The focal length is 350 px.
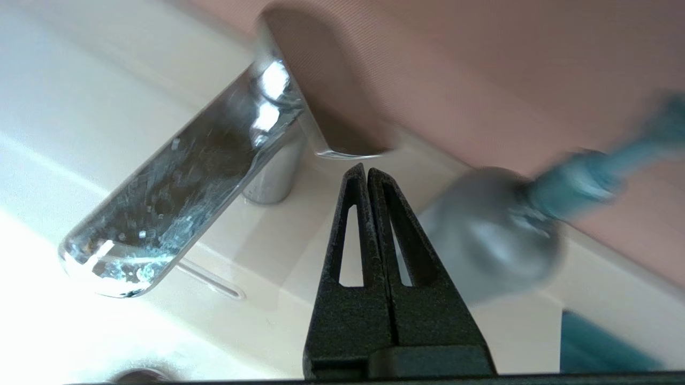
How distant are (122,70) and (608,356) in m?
0.516

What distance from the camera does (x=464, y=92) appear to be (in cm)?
22.2

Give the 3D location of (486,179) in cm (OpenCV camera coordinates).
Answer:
(7.6, -0.8, 18.2)

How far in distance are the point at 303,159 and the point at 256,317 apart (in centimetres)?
13.5

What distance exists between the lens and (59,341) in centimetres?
28.4

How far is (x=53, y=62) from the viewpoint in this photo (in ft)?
0.898

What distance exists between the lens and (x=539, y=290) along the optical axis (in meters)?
0.311

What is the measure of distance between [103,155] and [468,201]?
257 mm

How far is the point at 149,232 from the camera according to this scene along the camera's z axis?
14.7cm

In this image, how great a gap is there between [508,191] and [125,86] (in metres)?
0.301

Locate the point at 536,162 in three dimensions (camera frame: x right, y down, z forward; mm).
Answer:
(136, -23, 240)

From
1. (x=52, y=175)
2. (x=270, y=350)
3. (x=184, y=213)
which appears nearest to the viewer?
(x=184, y=213)

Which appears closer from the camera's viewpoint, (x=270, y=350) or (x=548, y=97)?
(x=548, y=97)

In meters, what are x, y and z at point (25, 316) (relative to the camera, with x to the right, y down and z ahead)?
(-0.265, 0.102, 0.282)

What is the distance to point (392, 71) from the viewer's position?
9.10 inches

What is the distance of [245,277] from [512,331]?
0.225 m

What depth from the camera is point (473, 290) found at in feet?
0.627

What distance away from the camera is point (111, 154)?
25.5 cm

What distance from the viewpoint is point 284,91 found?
190mm

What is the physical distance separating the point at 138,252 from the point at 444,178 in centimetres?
20.9

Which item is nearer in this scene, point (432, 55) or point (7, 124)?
point (432, 55)

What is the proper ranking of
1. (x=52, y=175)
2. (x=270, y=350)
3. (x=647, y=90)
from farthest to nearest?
(x=270, y=350)
(x=52, y=175)
(x=647, y=90)

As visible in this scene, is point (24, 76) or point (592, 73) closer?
point (592, 73)
